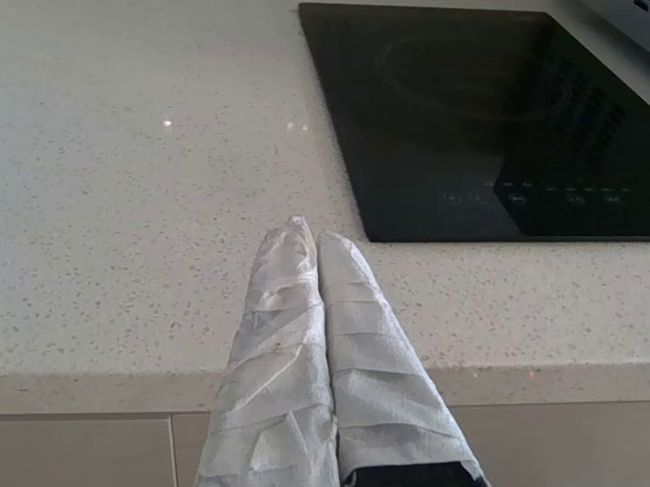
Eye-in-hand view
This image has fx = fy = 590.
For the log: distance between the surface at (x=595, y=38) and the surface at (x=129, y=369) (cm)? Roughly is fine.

67 cm

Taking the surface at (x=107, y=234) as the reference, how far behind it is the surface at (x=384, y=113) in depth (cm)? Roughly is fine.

16 cm

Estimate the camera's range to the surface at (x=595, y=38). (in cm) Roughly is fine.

73 cm

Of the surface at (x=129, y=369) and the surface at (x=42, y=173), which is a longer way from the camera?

The surface at (x=42, y=173)

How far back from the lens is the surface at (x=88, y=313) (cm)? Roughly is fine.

32 cm

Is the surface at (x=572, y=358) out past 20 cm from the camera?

Yes

